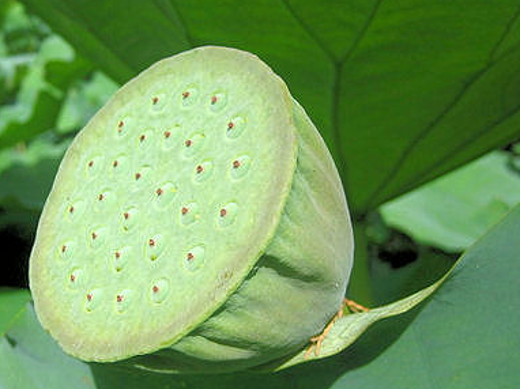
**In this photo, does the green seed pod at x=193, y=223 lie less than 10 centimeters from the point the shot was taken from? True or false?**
False

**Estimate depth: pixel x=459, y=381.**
36.0 centimeters

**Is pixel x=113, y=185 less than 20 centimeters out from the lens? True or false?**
False

